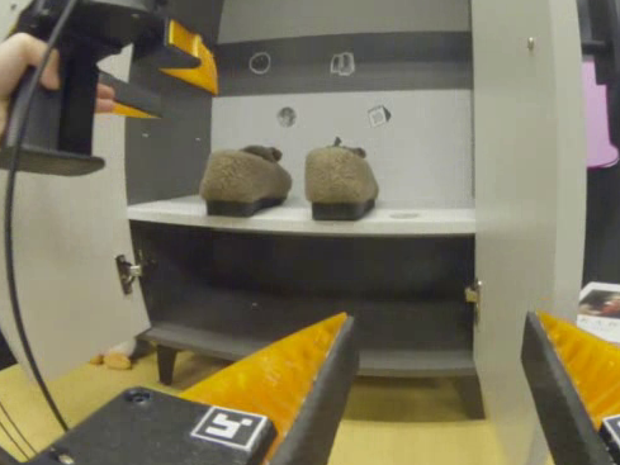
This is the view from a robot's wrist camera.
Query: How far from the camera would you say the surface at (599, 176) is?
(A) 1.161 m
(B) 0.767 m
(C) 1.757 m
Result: (B) 0.767 m
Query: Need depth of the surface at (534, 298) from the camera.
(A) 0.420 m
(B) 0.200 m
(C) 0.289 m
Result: (B) 0.200 m
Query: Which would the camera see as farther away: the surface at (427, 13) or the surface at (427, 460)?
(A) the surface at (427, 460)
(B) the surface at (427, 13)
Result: (B) the surface at (427, 13)
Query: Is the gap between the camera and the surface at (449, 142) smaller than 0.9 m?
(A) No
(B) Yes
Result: (B) Yes
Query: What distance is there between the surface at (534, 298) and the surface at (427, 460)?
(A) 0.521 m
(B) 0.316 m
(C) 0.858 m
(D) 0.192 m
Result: (B) 0.316 m
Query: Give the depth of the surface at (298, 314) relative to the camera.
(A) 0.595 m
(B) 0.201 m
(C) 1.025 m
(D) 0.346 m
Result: (A) 0.595 m
